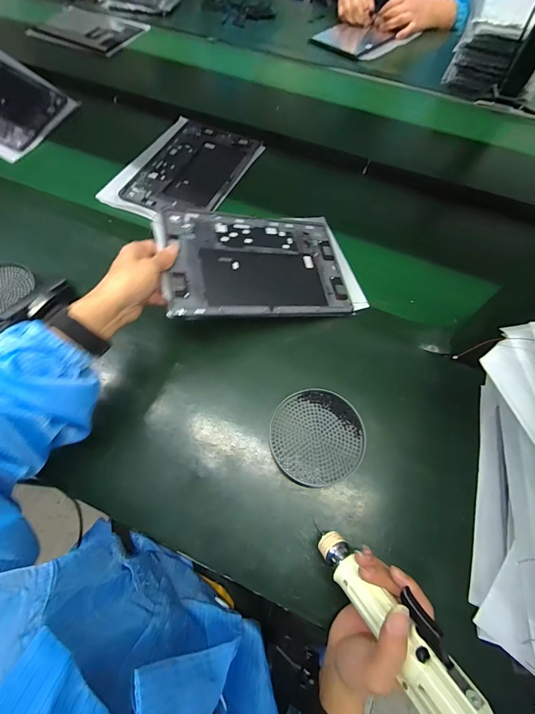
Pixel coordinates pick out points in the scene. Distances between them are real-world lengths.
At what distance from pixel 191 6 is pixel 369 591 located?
5.035 ft

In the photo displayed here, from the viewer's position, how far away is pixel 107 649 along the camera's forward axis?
0.20 metres

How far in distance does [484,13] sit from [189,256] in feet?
2.96

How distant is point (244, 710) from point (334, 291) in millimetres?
456

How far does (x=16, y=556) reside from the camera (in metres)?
0.22

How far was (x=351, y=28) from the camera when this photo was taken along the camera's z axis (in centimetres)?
90.2

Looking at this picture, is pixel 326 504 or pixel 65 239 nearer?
pixel 326 504

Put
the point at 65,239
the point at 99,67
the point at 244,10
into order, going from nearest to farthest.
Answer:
the point at 65,239 → the point at 244,10 → the point at 99,67

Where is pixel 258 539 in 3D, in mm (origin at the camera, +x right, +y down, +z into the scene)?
(-10, 203, 359)

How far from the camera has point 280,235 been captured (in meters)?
0.49

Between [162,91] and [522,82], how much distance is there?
130.8 cm

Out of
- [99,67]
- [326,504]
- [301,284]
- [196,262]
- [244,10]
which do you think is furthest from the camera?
[99,67]

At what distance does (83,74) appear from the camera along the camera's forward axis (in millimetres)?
1219

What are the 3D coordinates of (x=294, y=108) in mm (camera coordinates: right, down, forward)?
(118, -1099, 1427)

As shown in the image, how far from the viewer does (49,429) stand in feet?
1.05

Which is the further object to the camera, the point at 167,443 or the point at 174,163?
the point at 174,163

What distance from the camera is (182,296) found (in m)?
0.39

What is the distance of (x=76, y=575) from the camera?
210 mm

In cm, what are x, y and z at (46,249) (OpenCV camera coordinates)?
(-38.0, -18.5, 55.6)

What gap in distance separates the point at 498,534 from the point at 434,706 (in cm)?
18.7

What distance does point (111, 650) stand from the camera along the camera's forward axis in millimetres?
203

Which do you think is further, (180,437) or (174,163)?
(174,163)

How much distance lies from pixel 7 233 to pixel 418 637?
767 millimetres
